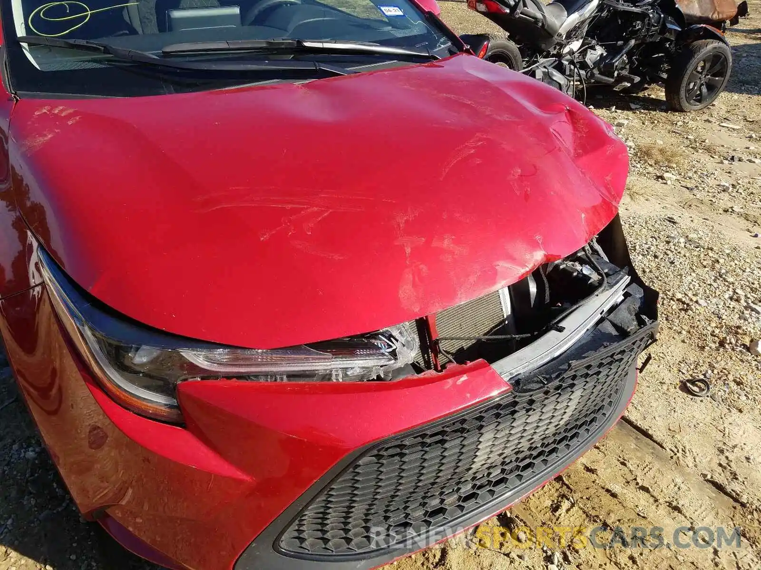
Euclidean distance the tire at (x=698, y=74) to the windshield wiper at (x=182, y=65)	3.90 meters
depth separation the headlight lens at (x=184, y=359) to the tire at (x=698, y=74)	3.53 meters
farther one between the windshield wiper at (x=182, y=65) and the spot at (x=302, y=467)	the windshield wiper at (x=182, y=65)
the red hood at (x=312, y=197) distance to camera	1.59 meters
the headlight lens at (x=184, y=359) → the black mesh grille at (x=461, y=460) length	0.56 meters
viewer distance to the black mesh grille at (x=461, y=460)	1.58 meters
distant one of the spot at (x=271, y=19), the spot at (x=639, y=303)	the spot at (x=271, y=19)
camera range to the spot at (x=646, y=307)	1.84 meters
